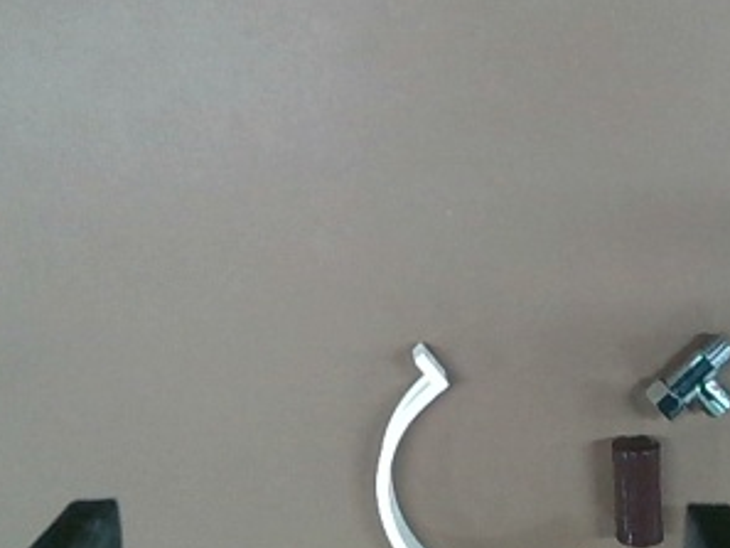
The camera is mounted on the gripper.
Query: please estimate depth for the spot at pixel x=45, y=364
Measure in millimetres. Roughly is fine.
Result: 619 mm
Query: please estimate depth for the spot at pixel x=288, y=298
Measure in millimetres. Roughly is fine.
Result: 597 mm
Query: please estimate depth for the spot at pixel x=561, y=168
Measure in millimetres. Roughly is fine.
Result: 568 mm
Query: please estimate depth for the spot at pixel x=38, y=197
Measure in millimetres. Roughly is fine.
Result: 603 mm
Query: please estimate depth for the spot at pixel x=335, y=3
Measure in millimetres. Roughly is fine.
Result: 566 mm
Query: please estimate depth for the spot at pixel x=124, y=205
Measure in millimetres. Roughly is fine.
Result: 599 mm
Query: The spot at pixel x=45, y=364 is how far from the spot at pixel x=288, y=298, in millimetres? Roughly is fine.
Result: 158 mm
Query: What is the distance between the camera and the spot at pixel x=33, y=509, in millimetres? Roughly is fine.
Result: 635 mm
